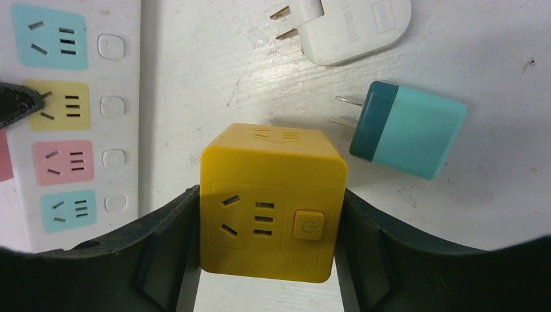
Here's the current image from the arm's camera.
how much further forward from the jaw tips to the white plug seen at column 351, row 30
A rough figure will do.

That'd be 0.06m.

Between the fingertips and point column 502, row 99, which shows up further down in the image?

In the image, the fingertips appear further down.

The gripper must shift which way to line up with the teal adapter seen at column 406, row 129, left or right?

I'd say right.

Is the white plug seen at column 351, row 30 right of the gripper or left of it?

For the white plug seen at column 351, row 30, it's right.

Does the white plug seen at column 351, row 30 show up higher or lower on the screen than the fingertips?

In the photo, the white plug seen at column 351, row 30 appears higher than the fingertips.

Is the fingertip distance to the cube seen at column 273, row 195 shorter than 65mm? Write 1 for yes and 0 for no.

1

